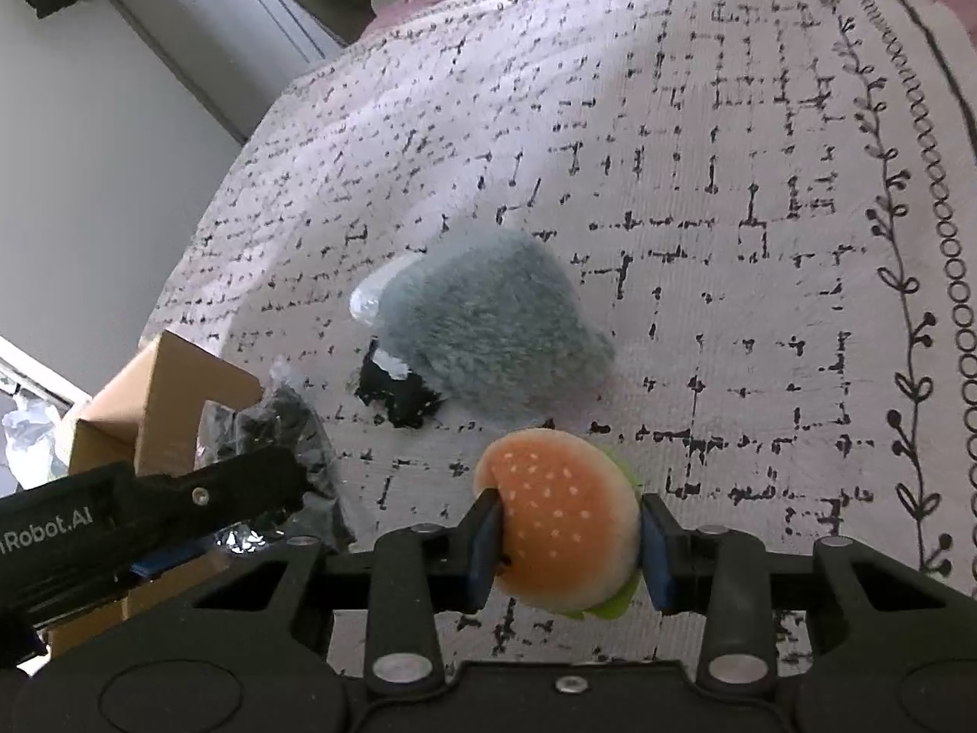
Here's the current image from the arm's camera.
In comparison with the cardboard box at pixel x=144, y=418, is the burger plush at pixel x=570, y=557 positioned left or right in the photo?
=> right
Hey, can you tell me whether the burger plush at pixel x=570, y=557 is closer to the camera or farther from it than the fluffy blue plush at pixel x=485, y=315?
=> closer
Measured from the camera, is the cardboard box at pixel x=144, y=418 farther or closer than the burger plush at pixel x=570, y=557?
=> farther
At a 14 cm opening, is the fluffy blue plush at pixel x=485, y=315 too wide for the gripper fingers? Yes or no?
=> no
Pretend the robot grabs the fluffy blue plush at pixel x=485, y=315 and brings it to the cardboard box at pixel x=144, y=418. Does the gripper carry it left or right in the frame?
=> left
